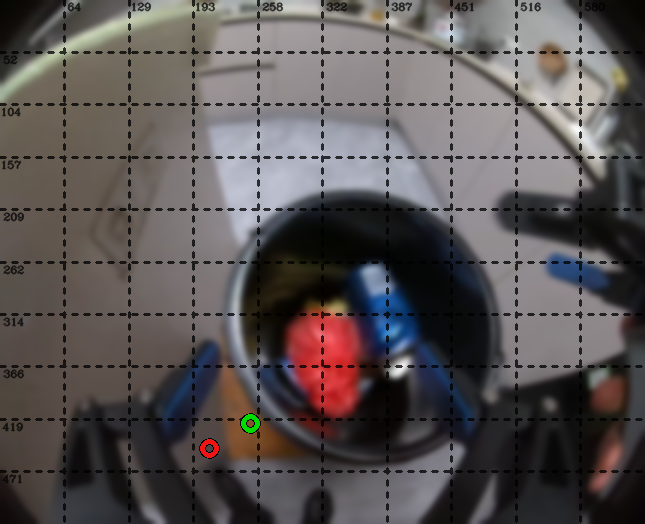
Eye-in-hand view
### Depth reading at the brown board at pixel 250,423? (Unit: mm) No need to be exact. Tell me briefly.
That's 358mm.

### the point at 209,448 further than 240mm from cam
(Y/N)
Y

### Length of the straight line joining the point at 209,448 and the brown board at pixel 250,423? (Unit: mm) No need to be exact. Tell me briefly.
Looks like 160mm.

